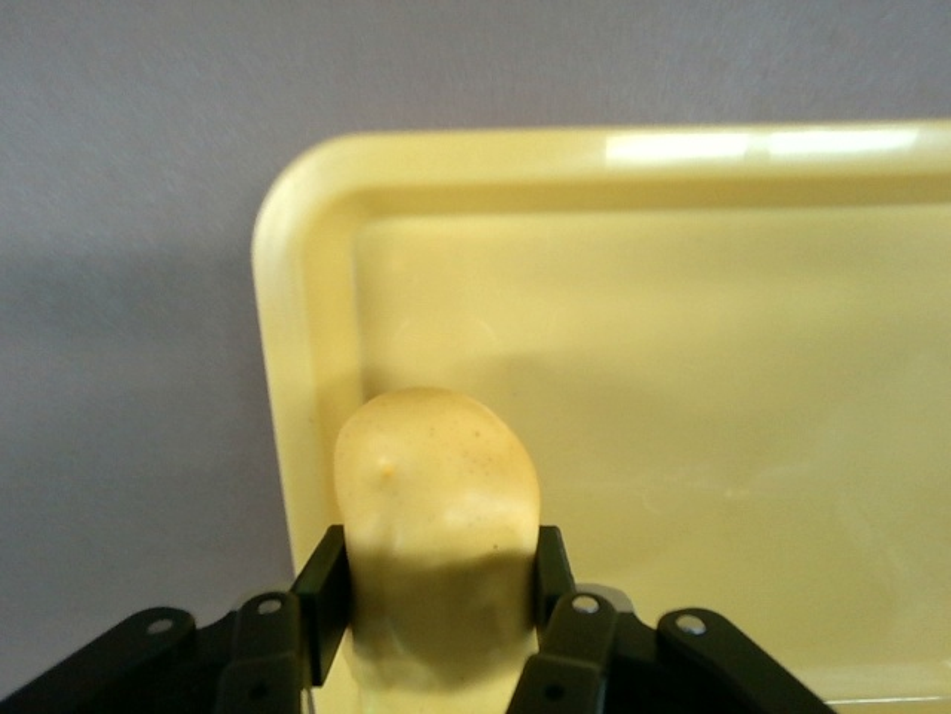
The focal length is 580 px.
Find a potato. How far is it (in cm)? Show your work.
Location: (434, 476)
Opposite edges: (348, 551), (534, 551)
Apparent size = 534 - 348 = 186 px
Real size ~ 4.5 cm
Distance = focal length * real size / apparent size = 580 * 4.5 / 186 = 14.0 cm
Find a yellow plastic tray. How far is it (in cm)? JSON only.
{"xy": [702, 316], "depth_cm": 21.0}
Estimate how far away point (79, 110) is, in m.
0.191
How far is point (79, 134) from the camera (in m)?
0.193
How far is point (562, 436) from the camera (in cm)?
22.2
